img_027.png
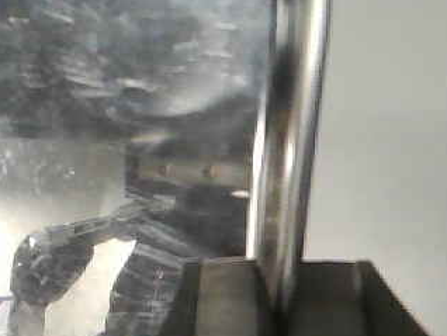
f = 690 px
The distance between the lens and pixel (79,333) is 18.3 cm.
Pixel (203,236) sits 17.6 cm from the camera.
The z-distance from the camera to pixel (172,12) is 17.1 cm.
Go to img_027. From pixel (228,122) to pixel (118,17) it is 3.9 cm.
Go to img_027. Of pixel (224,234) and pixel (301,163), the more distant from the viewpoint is pixel (224,234).
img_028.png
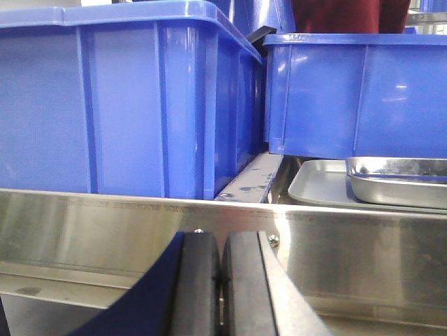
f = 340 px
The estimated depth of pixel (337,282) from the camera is 23.6 cm.
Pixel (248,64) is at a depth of 44.7 cm.
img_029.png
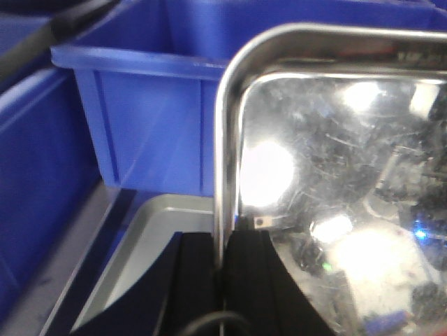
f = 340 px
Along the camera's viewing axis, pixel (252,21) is 61.5 cm out.
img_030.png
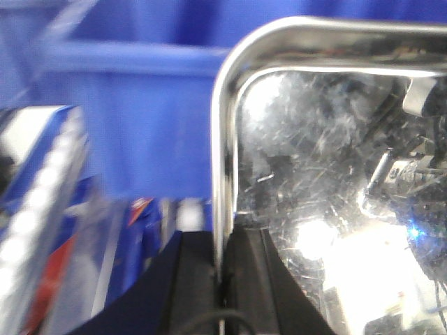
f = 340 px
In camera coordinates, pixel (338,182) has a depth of 15.3 cm.
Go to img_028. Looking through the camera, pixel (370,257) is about 22.7 cm away.
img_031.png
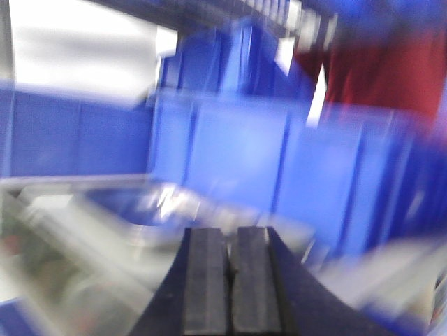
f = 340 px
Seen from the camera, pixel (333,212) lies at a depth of 48.1 cm.
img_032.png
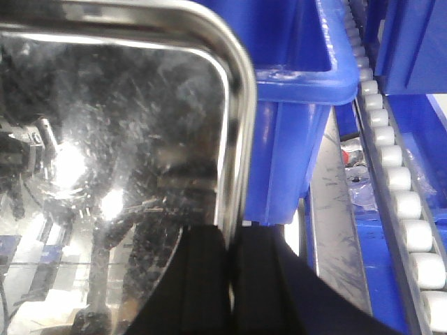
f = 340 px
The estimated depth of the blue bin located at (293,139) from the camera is 26.7 cm.
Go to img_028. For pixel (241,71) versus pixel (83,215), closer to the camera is pixel (83,215).
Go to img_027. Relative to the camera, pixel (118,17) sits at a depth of 17.9 cm.
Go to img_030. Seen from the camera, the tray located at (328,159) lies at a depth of 15.1 cm.
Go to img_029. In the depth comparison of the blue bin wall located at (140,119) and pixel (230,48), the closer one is the blue bin wall located at (140,119).
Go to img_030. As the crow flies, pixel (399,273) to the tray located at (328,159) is 6.7 cm.
